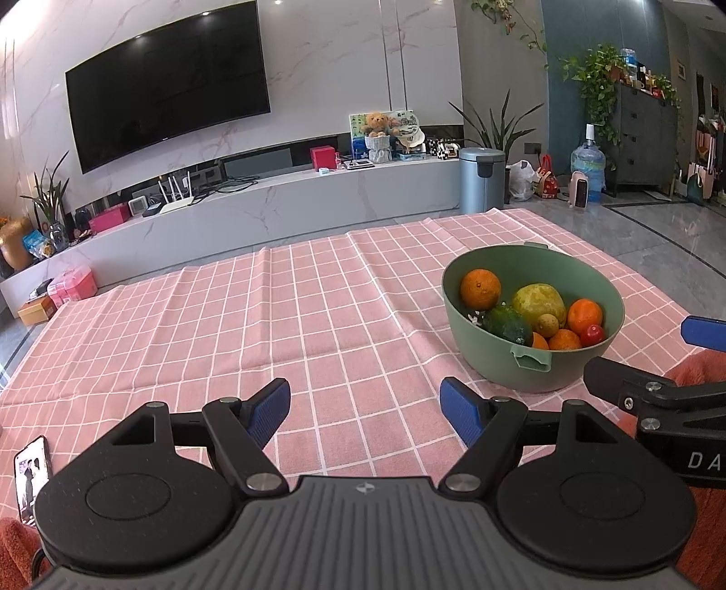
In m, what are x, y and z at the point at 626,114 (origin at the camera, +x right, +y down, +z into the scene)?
(2.008, -1.451, 1.694)

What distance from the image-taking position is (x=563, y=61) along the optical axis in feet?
5.507

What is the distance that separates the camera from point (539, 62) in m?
1.708

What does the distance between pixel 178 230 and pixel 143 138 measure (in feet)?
1.956

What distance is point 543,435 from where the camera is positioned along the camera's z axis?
0.282 feet

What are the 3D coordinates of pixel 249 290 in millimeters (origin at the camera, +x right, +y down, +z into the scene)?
(-187, -20, 523)

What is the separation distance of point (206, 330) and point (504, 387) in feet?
1.283

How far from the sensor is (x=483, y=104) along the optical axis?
1.852 meters

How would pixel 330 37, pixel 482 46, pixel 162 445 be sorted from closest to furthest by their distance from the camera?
pixel 162 445 < pixel 330 37 < pixel 482 46

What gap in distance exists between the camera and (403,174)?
68.68 inches

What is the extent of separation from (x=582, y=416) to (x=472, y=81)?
2.307m

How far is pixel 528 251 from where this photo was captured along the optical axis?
38.1cm

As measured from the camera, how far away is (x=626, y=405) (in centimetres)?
10.2

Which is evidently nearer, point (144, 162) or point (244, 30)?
point (244, 30)

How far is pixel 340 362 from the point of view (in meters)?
0.368

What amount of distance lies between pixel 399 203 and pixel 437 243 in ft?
4.312

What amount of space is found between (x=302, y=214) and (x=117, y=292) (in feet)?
4.128

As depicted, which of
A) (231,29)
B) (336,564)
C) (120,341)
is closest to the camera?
(336,564)

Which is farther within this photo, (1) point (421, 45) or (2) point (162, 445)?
(1) point (421, 45)

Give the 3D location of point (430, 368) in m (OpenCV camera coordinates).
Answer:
(0.068, 0.068, 0.343)

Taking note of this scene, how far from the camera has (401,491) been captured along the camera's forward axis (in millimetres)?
59

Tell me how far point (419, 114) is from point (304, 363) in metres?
1.934

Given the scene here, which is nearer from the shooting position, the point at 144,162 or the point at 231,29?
the point at 231,29
